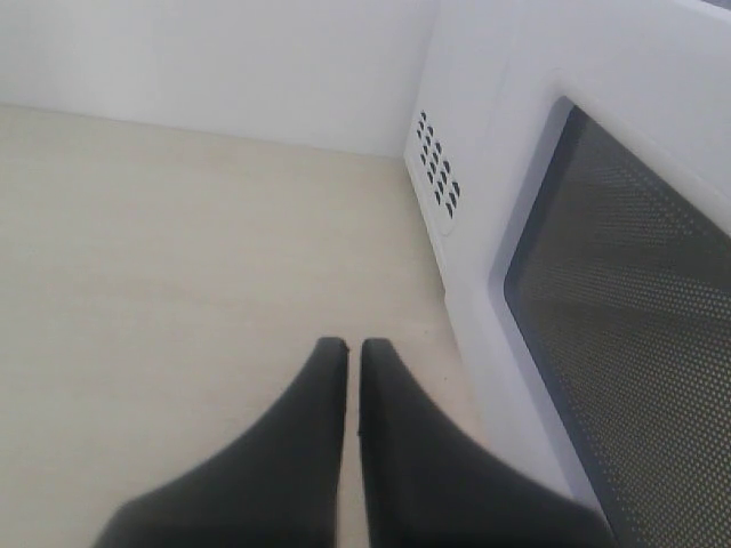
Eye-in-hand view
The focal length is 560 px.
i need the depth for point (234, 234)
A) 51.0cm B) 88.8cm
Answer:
A
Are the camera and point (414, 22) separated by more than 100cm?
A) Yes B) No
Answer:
B
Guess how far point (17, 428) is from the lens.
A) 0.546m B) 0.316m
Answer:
B
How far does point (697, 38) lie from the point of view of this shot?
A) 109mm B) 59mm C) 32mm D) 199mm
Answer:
D
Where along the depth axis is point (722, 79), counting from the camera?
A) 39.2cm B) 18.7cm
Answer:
B
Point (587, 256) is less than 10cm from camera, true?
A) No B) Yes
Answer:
A
